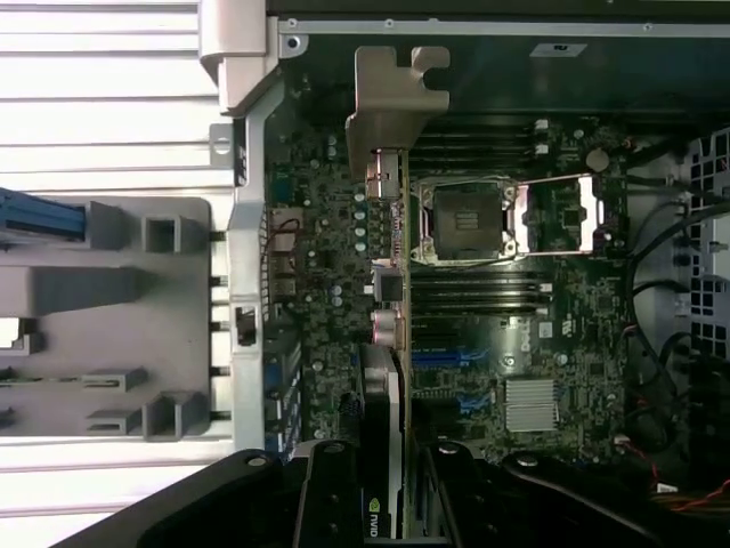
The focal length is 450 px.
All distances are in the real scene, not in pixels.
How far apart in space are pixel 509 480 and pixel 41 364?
16.74 inches

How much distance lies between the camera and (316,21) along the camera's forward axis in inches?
8.99

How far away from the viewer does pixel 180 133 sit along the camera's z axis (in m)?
0.393

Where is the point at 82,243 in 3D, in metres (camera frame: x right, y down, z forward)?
(-0.221, -0.028, 0.350)

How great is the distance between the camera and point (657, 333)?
0.407m

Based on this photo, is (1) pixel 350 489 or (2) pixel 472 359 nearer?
(1) pixel 350 489

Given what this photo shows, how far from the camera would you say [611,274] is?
39.1cm

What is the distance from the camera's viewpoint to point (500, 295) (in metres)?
0.384

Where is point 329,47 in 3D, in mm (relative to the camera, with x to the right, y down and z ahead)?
(-19, -127, 244)

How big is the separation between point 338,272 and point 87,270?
0.608ft

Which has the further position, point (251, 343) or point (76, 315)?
point (76, 315)

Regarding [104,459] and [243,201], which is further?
[104,459]

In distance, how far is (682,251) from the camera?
402mm

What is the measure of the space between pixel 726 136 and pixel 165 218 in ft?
1.502

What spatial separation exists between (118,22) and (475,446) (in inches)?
19.04

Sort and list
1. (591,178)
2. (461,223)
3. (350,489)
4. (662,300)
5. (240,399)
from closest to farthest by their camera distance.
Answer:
(350,489) → (240,399) → (591,178) → (461,223) → (662,300)

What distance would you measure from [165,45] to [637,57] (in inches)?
14.47

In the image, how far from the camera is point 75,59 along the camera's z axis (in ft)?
1.275

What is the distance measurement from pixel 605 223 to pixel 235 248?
0.320m

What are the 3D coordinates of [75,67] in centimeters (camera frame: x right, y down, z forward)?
(-25.3, -18.5, 38.9)

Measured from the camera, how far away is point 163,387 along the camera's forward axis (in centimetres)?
39.1

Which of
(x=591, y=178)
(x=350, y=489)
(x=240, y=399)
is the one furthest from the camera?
(x=591, y=178)

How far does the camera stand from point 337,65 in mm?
277
